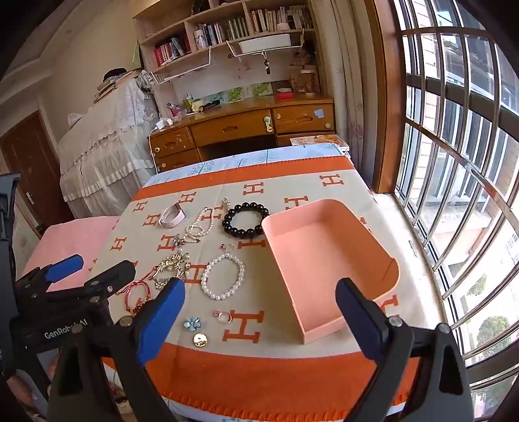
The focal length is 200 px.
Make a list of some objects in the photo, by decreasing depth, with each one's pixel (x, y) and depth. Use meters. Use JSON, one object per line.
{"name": "wooden desk", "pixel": [248, 125], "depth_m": 1.008}
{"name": "black bead bracelet", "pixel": [250, 233], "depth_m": 0.328}
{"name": "pink plastic tray", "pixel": [315, 245], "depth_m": 0.290}
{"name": "white pearl bracelet", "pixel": [232, 290], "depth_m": 0.261}
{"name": "ring", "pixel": [224, 317], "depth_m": 0.236}
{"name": "round gold button", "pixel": [200, 340], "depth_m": 0.214}

